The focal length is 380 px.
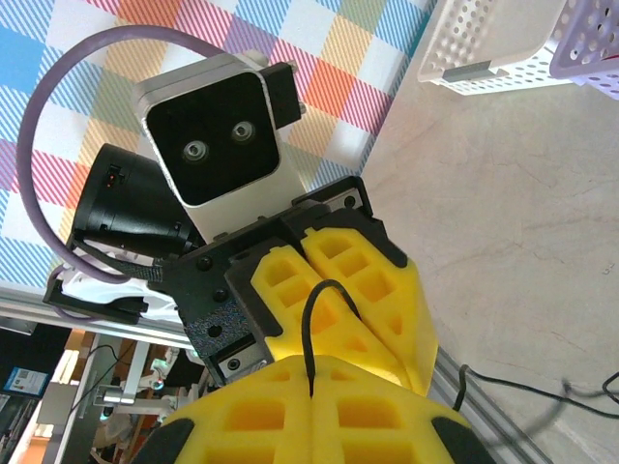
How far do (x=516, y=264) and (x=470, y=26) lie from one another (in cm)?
35.3

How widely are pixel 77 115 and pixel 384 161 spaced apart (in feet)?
1.820

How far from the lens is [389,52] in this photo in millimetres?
774

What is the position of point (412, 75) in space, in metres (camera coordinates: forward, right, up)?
(0.716, 0.204, 0.299)

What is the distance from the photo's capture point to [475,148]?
1.664 feet

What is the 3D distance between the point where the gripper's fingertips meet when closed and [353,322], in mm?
22

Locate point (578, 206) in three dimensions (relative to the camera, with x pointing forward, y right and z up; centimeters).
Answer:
(35.9, 26.1, 2.6)

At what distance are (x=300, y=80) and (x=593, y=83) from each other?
1.687ft

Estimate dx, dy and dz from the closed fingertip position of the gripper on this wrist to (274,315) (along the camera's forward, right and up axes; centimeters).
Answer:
(2.2, -1.1, 1.0)

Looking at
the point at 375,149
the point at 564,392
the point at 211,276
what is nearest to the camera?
the point at 211,276

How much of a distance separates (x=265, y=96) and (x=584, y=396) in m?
0.352

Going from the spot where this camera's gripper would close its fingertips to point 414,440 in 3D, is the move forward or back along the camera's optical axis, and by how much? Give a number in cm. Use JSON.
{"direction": "back", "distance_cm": 3.4}

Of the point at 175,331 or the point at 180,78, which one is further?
the point at 175,331

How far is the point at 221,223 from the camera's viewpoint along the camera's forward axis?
15.4 cm

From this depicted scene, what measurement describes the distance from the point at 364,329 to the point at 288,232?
0.055m

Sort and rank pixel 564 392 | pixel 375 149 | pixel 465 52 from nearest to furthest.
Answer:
1. pixel 564 392
2. pixel 465 52
3. pixel 375 149

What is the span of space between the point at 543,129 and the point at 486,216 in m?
0.112

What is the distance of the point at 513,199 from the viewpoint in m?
0.429

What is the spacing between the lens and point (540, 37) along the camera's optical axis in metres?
0.456

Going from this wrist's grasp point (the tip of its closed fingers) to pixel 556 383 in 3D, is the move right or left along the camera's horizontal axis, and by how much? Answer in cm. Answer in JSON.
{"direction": "right", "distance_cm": 22.0}

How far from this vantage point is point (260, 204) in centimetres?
15.8

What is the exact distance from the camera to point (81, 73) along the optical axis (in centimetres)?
64.1

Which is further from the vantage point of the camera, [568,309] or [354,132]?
[354,132]

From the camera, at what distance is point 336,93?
0.770 metres

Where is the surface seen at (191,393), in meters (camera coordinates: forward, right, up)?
(1.345, -0.405, -0.572)

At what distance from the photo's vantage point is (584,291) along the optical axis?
1.091 ft

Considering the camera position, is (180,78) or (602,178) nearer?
(180,78)
